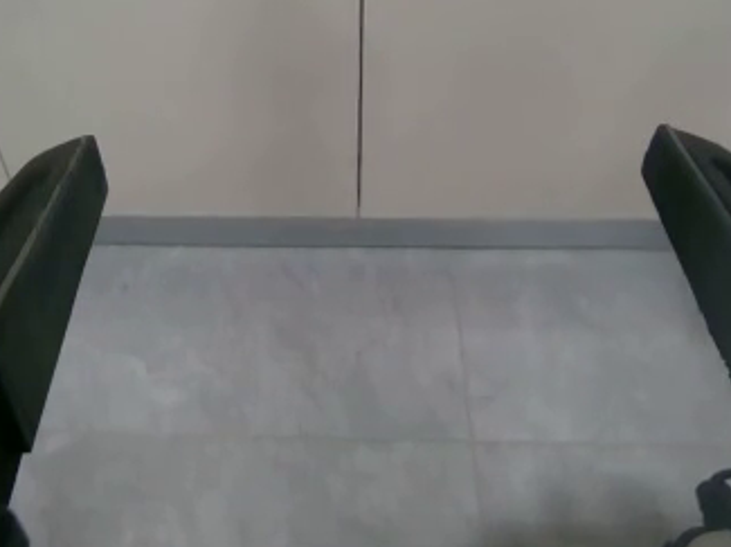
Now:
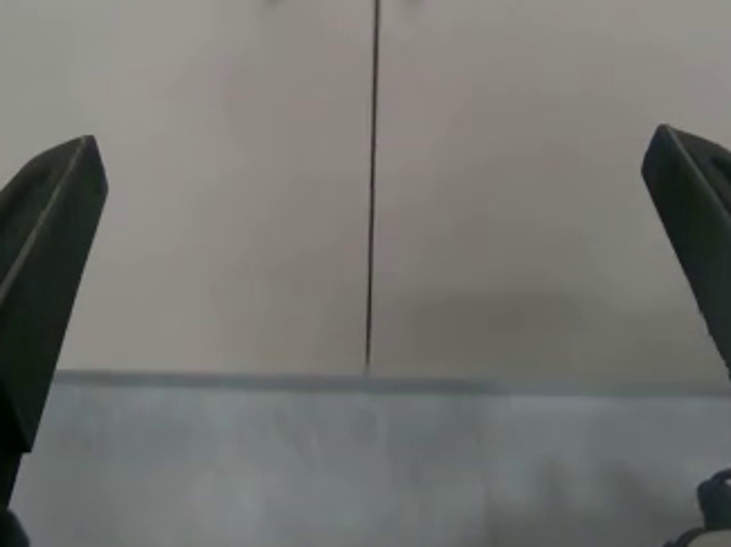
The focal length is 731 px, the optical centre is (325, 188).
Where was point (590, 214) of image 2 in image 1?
[527, 55]
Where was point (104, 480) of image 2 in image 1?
[138, 312]
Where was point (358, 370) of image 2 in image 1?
[349, 210]
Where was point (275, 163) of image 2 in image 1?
[285, 5]
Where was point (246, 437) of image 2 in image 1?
[255, 283]
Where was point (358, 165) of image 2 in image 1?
[348, 7]
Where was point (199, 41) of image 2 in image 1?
out of view
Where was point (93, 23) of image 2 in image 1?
out of view
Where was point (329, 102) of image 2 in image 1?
out of view
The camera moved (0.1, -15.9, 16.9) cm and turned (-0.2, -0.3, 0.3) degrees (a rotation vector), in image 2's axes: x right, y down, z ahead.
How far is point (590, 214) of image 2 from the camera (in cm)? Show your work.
In image 1: (527, 55)
Lens distortion: small
With the camera's turn undone = (527, 55) rotated by (0.2, 0.3, -0.3) degrees = (531, 51)
Disparity in y = 51 - 214 = -163 px
Pixels from centre = 51 - 188 = -137 px
Depth = (focal length * move down - pixels from centre * move ahead) / disparity = (731 * (-15.9) - (-137) * 16.9) / (-163) = (-11622.9 - (-2315.3)) / (-163) = -9307.6 / (-163) = 57.1 cm
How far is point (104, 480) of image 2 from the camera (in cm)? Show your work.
In image 1: (138, 312)
Lens distortion: small
With the camera's turn undone = (138, 312) rotated by (0.2, 0.3, -0.3) degrees = (143, 310)
Disparity in y = 310 - 480 = -170 px
Pixels from centre = 310 - 188 = 122 px
Depth = (focal length * move down - pixels from centre * move ahead) / disparity = (731 * (-15.9) - 122 * 16.9) / (-170) = (-11622.9 - 2061.8) / (-170) = -13684.7 / (-170) = 80.5 cm
